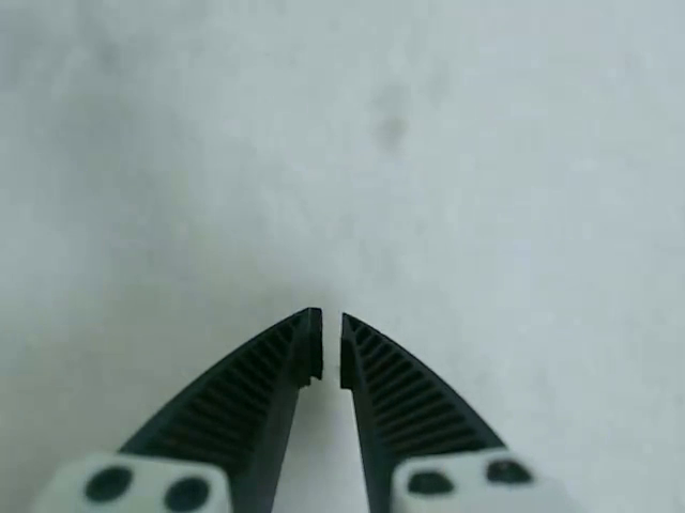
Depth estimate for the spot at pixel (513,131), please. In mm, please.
145 mm
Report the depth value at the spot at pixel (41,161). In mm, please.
146 mm
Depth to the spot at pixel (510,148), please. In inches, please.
5.7 in
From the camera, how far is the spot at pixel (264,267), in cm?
14.4 cm
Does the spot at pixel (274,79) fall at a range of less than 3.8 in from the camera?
No
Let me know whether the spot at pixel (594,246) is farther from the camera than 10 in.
No
